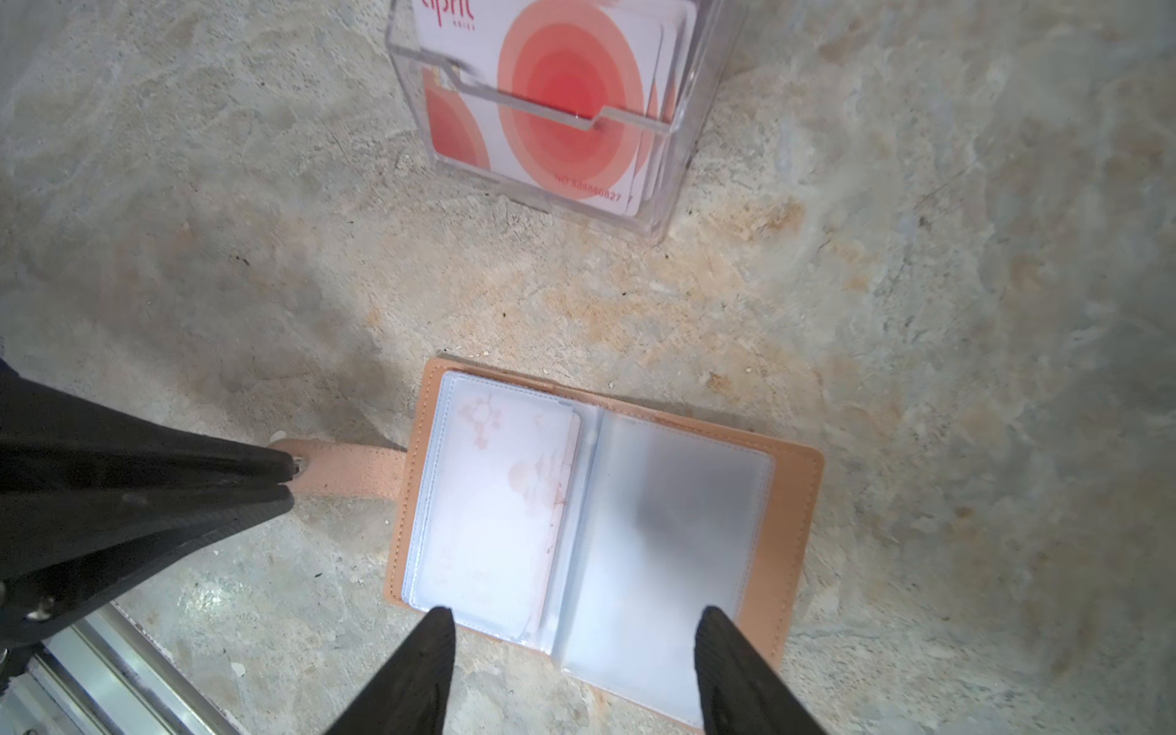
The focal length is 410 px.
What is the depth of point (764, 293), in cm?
15.9
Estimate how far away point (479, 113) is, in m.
0.152
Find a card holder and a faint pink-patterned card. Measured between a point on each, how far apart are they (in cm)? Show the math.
Card holder: pixel (594, 516), depth ~ 16.6 cm
Faint pink-patterned card: pixel (496, 491), depth ~ 17.3 cm
Difference in the image plane ~ 4.1 cm
Depth difference = 17.3 - 16.6 = 0.7 cm
Distance = sqrt(difference in the image plane**2 + depth difference**2) = sqrt(4.1**2 + 0.7**2) = 4.2 cm
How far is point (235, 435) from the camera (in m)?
0.208
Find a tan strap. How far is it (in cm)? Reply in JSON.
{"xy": [340, 470], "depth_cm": 19.2}
